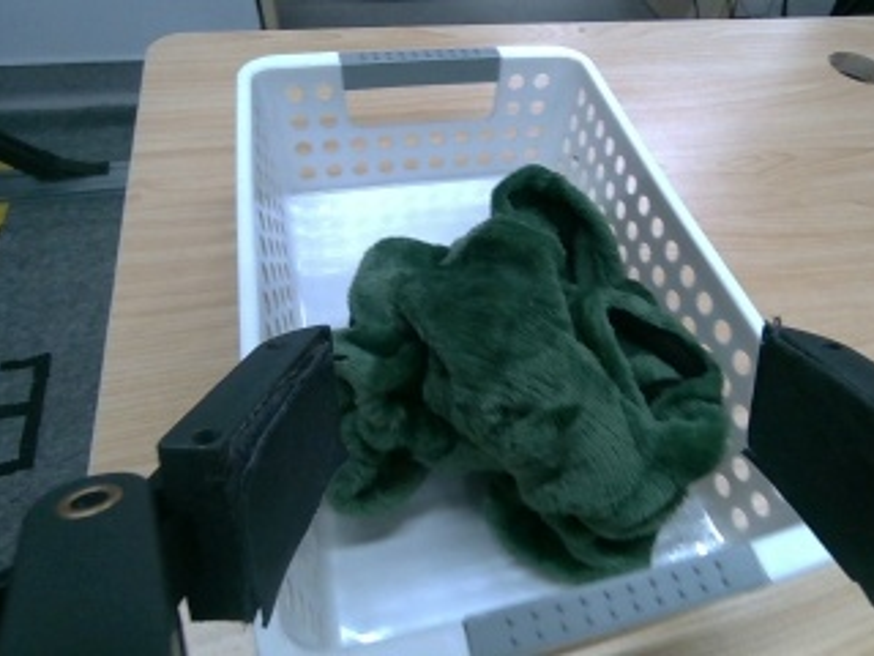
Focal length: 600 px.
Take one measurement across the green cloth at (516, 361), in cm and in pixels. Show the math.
Physical span ≈ 13.5 cm
Opposite edges: (350, 310), (726, 426)
Span in the image = √((726 - 350)² + (426 - 310)²) = 393 px
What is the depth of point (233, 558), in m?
0.067
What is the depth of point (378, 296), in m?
0.210
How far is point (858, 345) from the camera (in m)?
0.305
